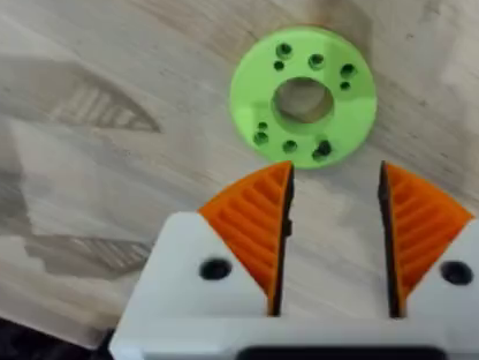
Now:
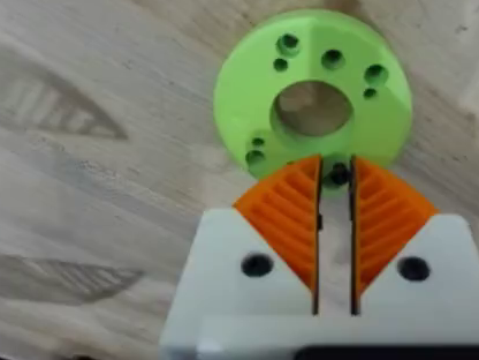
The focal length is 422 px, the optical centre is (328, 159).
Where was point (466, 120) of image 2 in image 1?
[420, 105]
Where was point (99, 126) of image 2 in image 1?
[139, 121]
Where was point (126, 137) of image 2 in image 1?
[159, 129]
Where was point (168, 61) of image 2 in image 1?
[193, 69]
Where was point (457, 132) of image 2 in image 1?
[414, 115]
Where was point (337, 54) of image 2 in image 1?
[320, 57]
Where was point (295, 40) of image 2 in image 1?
[289, 48]
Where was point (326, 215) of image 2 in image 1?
[317, 188]
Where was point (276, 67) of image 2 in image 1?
[276, 67]
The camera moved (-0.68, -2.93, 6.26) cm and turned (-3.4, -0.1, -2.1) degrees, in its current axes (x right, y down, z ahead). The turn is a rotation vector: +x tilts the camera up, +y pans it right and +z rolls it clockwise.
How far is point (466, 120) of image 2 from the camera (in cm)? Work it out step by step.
Same point in image 1: (420, 105)
Lens distortion: small
With the camera's turn undone = (420, 105) rotated by (3.4, 0.1, 2.1) degrees = (424, 83)
Parallax in x = 424 - 466 = -42 px
Pixels from centre = 424 - 328 = 96 px
Depth = (focal length * move right - pixels from centre * move ahead) / parallax = (422 * (-0.68) - 96 * 6.26) / (-42) = (-286.96 - 600.96) / (-42) = -887.92 / (-42) = 21.1 cm
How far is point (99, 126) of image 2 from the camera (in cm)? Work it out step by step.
Same point in image 1: (139, 121)
Lens distortion: small
With the camera's turn undone = (139, 121) rotated by (3.4, 0.1, 2.1) degrees = (140, 89)
Parallax in x = 140 - 99 = 41 px
Pixels from centre = 140 - 328 = -188 px
Depth = (focal length * move right - pixels from centre * move ahead) / parallax = (422 * (-0.68) - (-188) * 6.26) / 41 = (-286.96 - (-1176.88)) / 41 = 889.92 / 41 = 21.7 cm
